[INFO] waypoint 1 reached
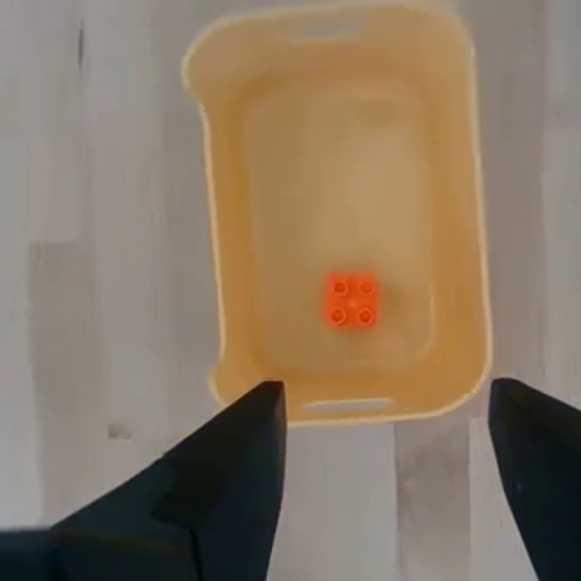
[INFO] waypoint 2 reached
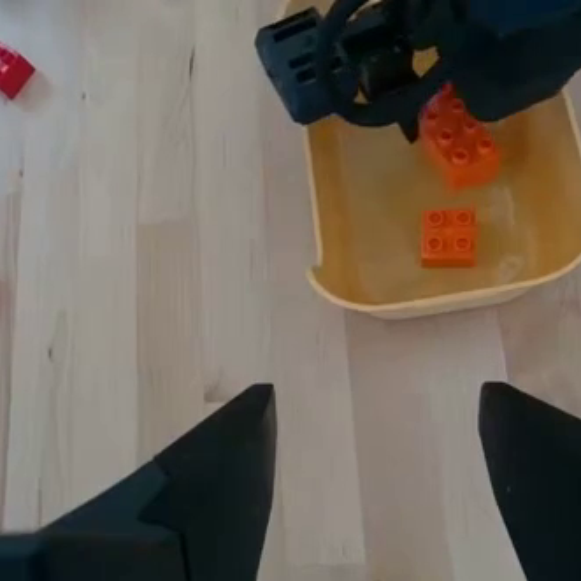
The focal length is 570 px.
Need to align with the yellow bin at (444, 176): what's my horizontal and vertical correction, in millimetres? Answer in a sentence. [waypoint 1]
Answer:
The in-plane displacement between the gripper axis and the yellow bin at (444, 176) amounts to 54 millimetres to the right and 14 millimetres up.
